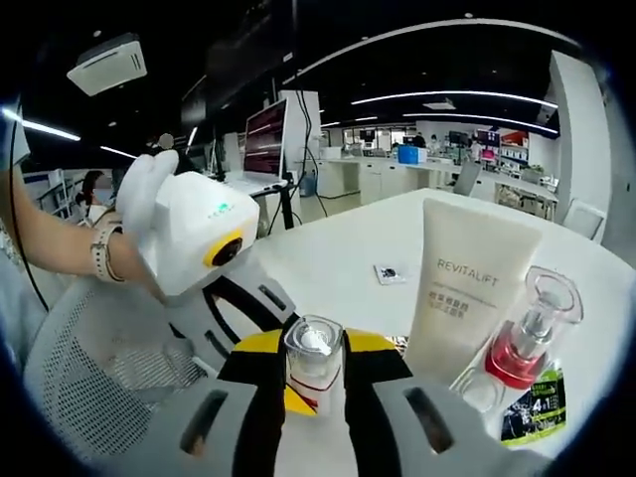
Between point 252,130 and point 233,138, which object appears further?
point 233,138

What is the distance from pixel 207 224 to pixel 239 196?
0.084ft

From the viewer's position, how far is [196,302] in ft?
0.380

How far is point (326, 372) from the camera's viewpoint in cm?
9.6

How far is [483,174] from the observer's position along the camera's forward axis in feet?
5.905

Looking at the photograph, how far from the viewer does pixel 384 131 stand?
479.0 cm

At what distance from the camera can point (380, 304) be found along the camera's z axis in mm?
282

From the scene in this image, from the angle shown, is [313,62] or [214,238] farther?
[313,62]

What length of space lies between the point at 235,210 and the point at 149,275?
66mm

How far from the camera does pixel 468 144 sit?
3581 mm

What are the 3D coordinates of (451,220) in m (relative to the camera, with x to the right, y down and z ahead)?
(0.060, -0.008, 0.079)

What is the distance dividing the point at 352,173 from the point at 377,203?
2.994 metres

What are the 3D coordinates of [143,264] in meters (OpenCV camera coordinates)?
(-0.098, 0.015, 0.089)

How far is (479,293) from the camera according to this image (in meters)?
0.071

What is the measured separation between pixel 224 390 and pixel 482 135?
5162mm

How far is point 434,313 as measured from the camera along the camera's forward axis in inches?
3.58

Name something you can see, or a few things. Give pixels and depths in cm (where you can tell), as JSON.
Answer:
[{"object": "red-collared bottle", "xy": [527, 332]}, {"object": "cream tube", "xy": [468, 289], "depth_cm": 7.5}]

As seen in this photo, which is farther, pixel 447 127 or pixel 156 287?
pixel 447 127
